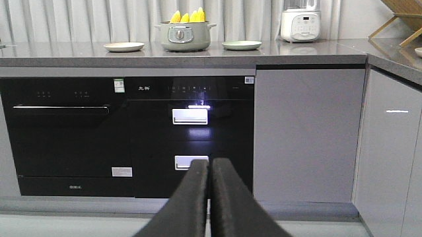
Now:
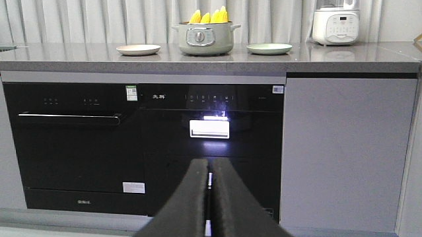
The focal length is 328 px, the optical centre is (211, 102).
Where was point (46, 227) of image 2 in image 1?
[39, 213]
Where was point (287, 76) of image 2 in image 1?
[257, 68]
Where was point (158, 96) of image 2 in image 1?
[143, 88]
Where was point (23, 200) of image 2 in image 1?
[17, 188]
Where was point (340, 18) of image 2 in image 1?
[303, 18]
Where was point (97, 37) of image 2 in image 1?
[83, 37]
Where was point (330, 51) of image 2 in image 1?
[296, 47]
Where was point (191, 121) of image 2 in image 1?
[173, 110]
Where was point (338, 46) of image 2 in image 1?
[302, 43]
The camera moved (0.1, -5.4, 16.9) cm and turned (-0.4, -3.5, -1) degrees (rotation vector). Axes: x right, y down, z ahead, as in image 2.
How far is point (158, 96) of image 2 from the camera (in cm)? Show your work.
In image 1: (143, 88)
Lens distortion: small
Without the rotation = (143, 88) rotated by (0.4, 3.5, 1) degrees = (164, 85)
Parallax in y = 85 - 96 = -11 px
Pixels from centre = 85 - 102 = -17 px
Depth = (focal length * move down - pixels from centre * move ahead) / parallax = (328 * (-5.4) - (-17) * 16.9) / (-11) = (-1771.2 - (-287.3)) / (-11) = -1483.9 / (-11) = 134.9 cm
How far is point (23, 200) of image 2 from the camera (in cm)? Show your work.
In image 1: (17, 188)
Lens distortion: small
Without the rotation = (17, 188) rotated by (0.4, 3.5, 1) degrees = (42, 180)
Parallax in y = 180 - 200 = -20 px
Pixels from centre = 180 - 102 = 78 px
Depth = (focal length * move down - pixels from centre * move ahead) / parallax = (328 * (-5.4) - 78 * 16.9) / (-20) = (-1771.2 - 1318.2) / (-20) = -3089.4 / (-20) = 154.5 cm
